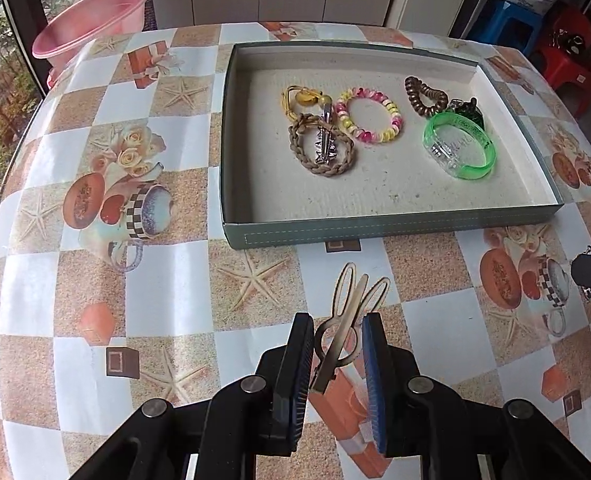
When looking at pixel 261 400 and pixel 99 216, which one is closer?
pixel 261 400

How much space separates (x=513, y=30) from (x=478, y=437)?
6.099ft

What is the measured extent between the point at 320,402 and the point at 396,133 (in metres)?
0.229

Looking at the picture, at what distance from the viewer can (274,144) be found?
266 millimetres

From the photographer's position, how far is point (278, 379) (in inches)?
3.14

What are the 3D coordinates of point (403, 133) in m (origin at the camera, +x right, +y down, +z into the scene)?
(0.098, -0.100, 0.279)

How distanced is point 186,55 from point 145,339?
31.1 cm

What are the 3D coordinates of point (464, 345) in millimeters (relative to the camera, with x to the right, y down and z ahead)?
(118, 76, 201)

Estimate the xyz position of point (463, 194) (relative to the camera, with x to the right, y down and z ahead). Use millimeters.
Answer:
(145, -40, 254)

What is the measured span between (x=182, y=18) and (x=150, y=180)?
1346 millimetres

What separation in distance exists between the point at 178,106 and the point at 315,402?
0.923ft

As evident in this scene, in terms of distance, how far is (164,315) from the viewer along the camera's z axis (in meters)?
0.202

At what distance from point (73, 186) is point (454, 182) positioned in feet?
1.100

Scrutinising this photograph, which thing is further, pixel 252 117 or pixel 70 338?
pixel 252 117

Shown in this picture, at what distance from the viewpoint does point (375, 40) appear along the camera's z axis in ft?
1.193

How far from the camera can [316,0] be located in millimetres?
1133

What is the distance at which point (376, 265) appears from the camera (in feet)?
0.743

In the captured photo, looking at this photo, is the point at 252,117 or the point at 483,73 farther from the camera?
the point at 483,73

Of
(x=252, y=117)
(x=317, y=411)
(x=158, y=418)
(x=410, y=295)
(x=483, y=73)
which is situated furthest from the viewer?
(x=483, y=73)

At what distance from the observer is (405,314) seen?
21.1 centimetres

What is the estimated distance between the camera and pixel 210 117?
284 millimetres

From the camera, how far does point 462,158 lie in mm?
272

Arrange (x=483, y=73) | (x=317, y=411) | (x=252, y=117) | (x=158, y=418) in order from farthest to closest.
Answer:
(x=483, y=73), (x=252, y=117), (x=317, y=411), (x=158, y=418)
